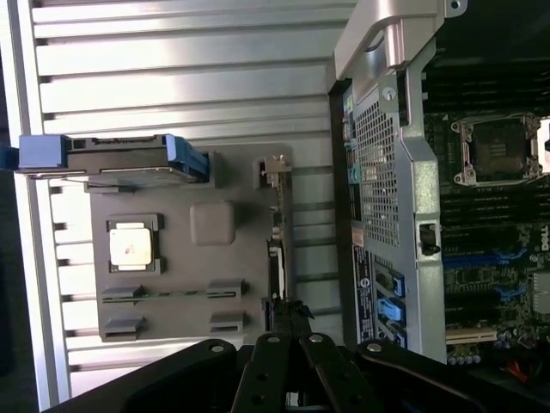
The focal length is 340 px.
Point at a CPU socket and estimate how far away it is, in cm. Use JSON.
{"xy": [499, 145], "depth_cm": 35.9}
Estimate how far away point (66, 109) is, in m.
0.367
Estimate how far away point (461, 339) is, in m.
0.357
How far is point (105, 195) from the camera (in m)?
0.361
